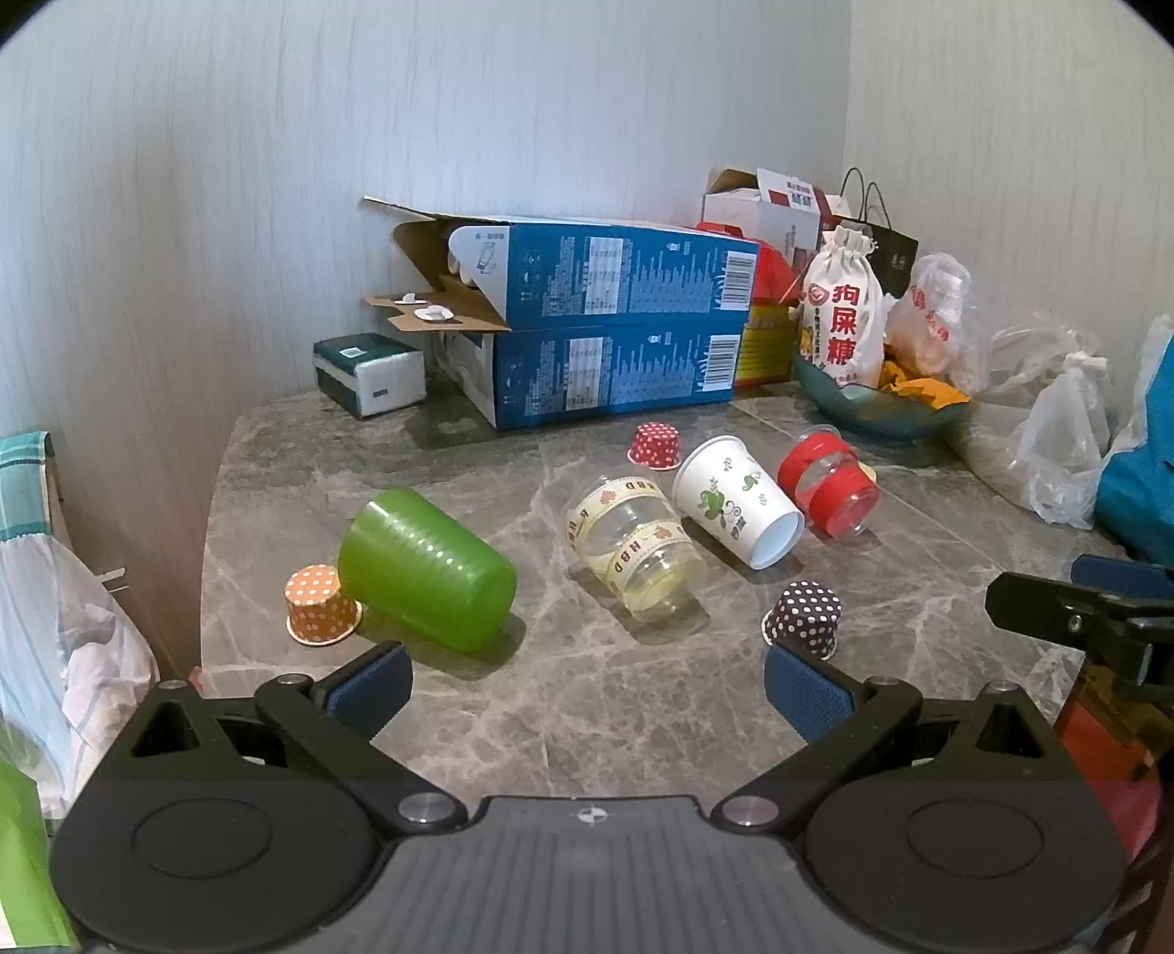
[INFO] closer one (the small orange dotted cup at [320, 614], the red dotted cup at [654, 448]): The small orange dotted cup
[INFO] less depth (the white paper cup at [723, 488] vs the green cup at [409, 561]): The green cup
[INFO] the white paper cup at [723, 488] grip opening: 58 millimeters
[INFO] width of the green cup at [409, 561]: 62 millimeters
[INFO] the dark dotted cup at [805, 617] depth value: 290 millimeters
